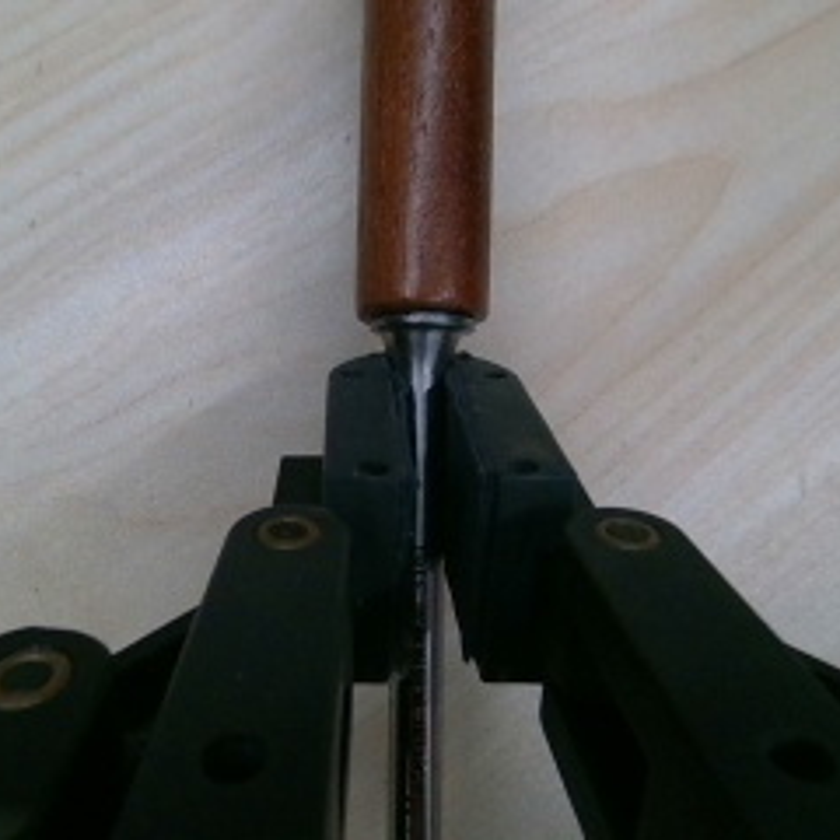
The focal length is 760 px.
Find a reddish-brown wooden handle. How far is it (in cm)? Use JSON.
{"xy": [425, 57], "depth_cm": 9.2}
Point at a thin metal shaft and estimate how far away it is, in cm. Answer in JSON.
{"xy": [421, 337], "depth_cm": 9.6}
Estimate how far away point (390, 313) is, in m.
0.095
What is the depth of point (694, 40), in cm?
13.0
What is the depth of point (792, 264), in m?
0.126
